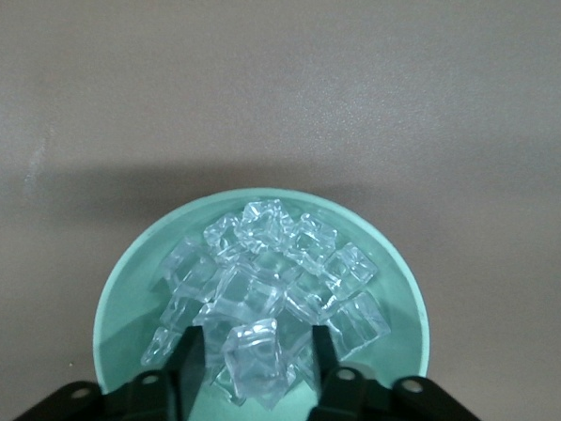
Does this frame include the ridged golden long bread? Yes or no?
No.
Give a pixel on the bowl, and its distance along the optical axis in cm.
(130, 295), 15.5 cm
Distance of pixel (199, 297) from the lens? Use a full sentence.
From the lens, pixel (199, 297) is about 16.3 cm away.
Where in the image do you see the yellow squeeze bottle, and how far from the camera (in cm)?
I can't find the yellow squeeze bottle in this picture.
